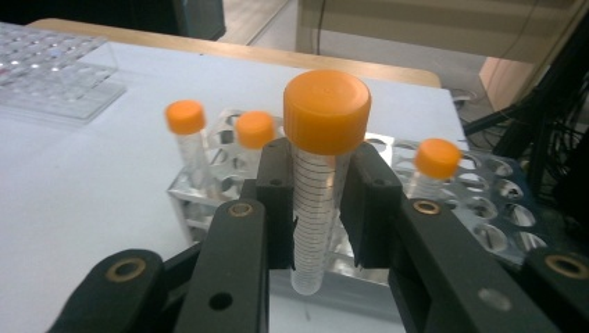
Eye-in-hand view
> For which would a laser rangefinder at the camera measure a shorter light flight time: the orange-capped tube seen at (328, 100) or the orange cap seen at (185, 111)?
the orange-capped tube
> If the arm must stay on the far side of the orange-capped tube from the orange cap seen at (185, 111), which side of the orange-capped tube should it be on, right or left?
right
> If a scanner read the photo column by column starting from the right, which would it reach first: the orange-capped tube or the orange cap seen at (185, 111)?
the orange-capped tube
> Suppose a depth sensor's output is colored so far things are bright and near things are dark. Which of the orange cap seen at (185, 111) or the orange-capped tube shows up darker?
the orange-capped tube
